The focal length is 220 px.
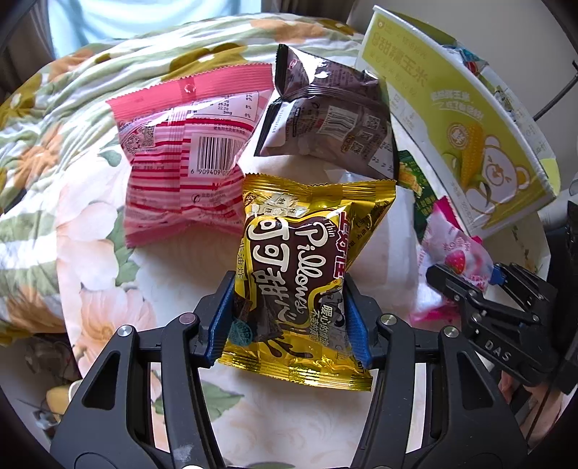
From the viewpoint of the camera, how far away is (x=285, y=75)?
164 millimetres

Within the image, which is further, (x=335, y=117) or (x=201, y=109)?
(x=335, y=117)

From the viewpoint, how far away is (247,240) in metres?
0.093

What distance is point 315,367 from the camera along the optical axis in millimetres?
93

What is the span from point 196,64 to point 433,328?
751mm

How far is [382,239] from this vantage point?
139 mm

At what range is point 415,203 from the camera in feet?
0.614

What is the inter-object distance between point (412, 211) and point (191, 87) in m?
0.179

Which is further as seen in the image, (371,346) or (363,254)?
(363,254)

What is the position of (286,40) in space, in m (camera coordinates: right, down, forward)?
(-0.011, -0.663, 0.622)

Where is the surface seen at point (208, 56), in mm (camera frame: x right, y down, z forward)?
(-244, -492, 504)

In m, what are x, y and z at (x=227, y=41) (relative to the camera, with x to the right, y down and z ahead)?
(-0.206, -0.600, 0.545)

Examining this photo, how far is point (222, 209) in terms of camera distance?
4.84 inches

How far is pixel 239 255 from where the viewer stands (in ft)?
0.315

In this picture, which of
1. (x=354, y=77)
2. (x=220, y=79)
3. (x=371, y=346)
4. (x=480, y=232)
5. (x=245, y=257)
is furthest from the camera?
(x=480, y=232)

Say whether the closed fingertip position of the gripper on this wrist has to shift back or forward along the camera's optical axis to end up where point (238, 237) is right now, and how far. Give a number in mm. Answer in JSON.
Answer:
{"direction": "forward", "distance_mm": 26}

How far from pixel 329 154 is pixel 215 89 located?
0.106m

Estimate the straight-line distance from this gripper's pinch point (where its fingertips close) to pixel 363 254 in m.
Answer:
0.049

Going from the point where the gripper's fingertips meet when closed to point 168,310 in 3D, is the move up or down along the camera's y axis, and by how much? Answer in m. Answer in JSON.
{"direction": "down", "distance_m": 0.027}

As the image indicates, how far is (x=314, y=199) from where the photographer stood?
0.334ft

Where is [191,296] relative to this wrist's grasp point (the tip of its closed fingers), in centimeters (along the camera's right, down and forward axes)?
(-6.7, 1.7, 0.5)

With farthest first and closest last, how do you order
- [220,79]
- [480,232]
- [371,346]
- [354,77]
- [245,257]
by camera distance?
1. [480,232]
2. [354,77]
3. [220,79]
4. [245,257]
5. [371,346]

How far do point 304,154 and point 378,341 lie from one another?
0.518 feet

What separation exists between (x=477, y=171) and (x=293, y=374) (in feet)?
0.787

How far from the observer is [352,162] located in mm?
179

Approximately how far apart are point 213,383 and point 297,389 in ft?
0.190

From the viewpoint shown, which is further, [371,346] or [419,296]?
[419,296]
